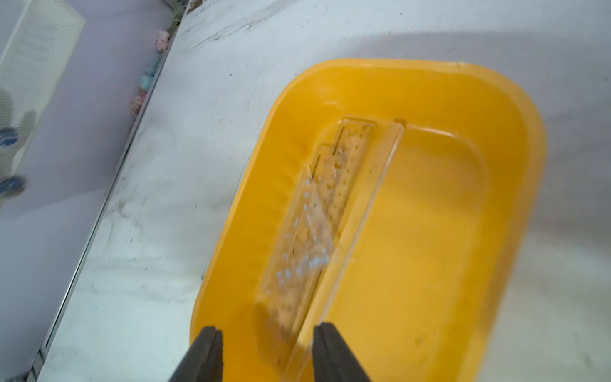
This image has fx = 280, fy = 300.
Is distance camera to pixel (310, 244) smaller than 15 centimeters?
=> No.
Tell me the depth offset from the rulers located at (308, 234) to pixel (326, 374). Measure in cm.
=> -16.6
